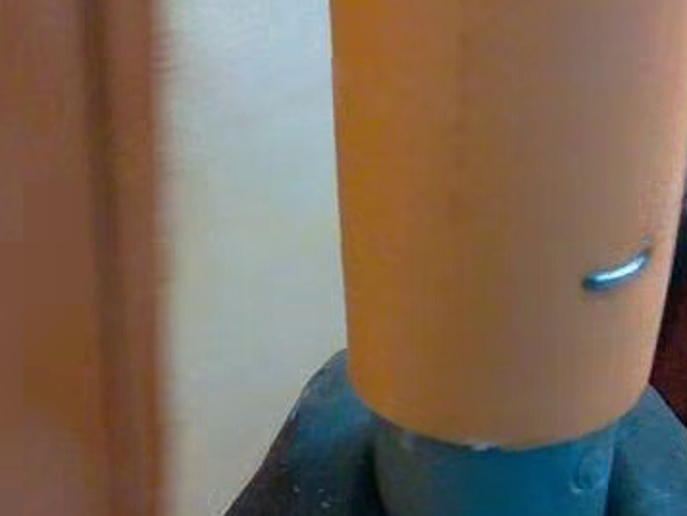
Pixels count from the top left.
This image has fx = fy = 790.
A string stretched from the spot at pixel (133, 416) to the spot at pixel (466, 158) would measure 60 centimeters.
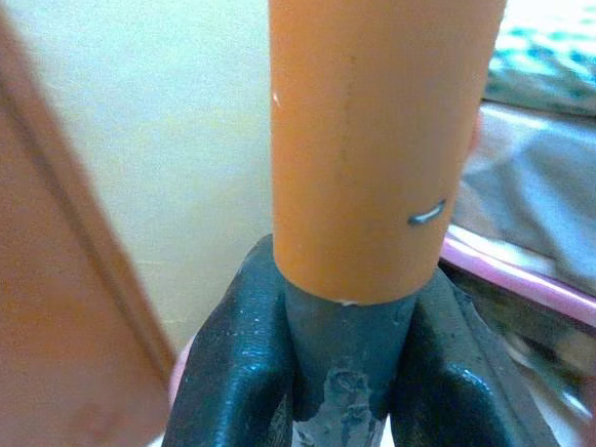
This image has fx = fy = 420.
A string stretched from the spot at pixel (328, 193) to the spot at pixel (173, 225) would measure 64 centimeters.
